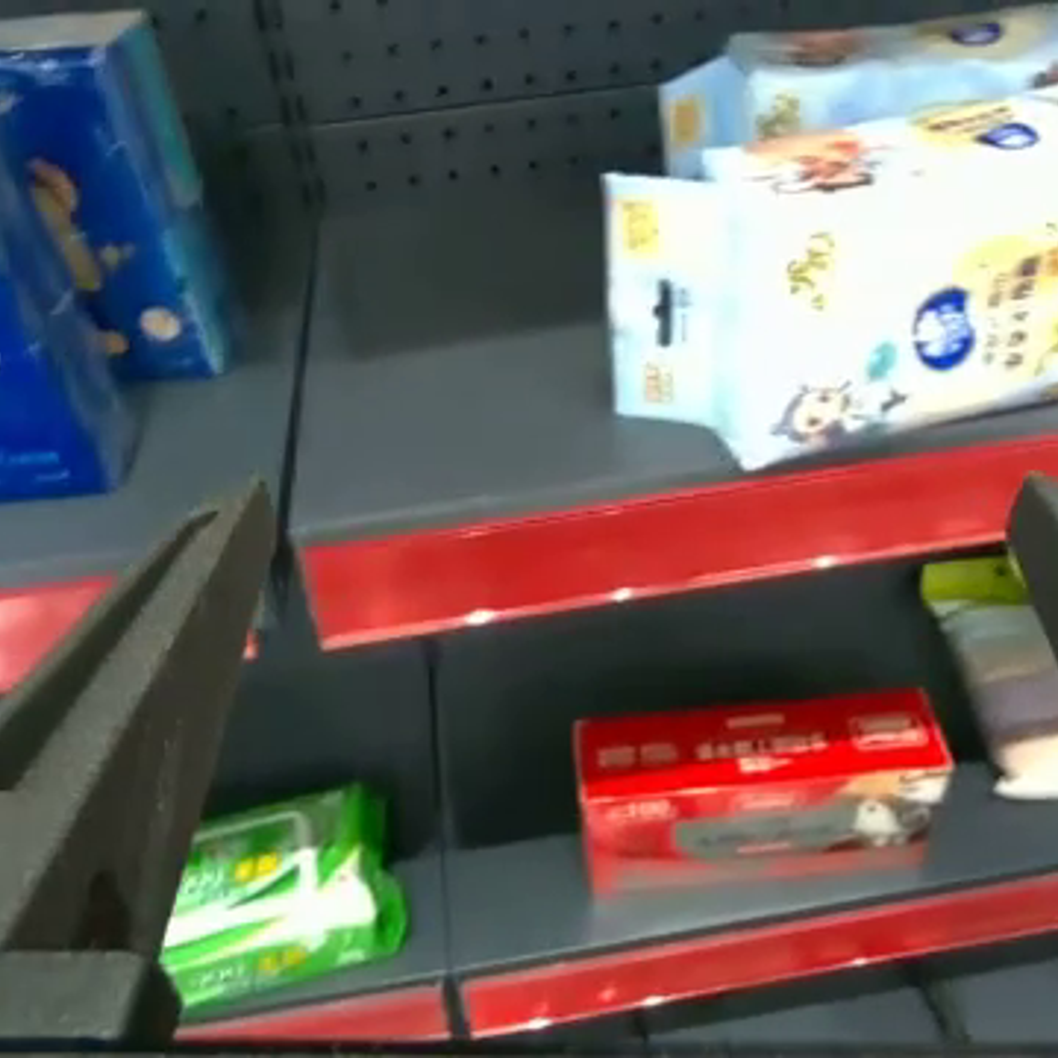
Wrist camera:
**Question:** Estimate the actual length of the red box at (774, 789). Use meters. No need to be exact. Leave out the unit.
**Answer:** 0.23

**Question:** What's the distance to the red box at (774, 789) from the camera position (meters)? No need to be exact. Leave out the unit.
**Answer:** 0.60

